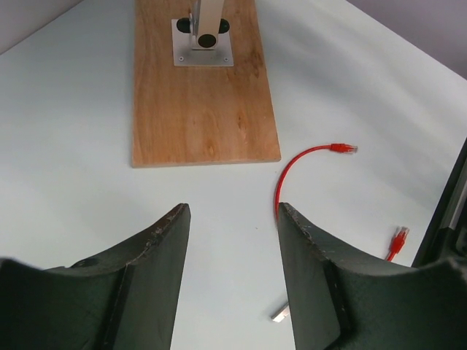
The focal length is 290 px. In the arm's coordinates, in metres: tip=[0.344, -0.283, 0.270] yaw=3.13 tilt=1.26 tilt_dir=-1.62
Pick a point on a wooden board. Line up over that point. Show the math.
Wooden board: at (200, 103)
Spot straight below the gripper: (208, 260)
Gap right in the picture ≈ -0.023 m
Gap up in the picture ≈ 0.240 m
Picture right, in the arm's axes = (cos(yaw), sin(yaw)) = (cos(3.13), sin(3.13)) = (-1.000, 0.012)
Picture up, in the arm's axes = (-sin(yaw), cos(yaw)) = (-0.012, -1.000)
Move = gap right × picture right + gap up × picture up = -0.023 × (-1.000, 0.012) + 0.240 × (-0.012, -1.000) = (0.020, -0.240) m
New position = tip + move = (0.344, -0.283) + (0.020, -0.240) = (0.364, -0.523) m
Length of the move = √(0.020² + (-0.240)²) = 0.241 m
Lined up already (within 0.02 m)? 0.241 ≥ 0.02, so no
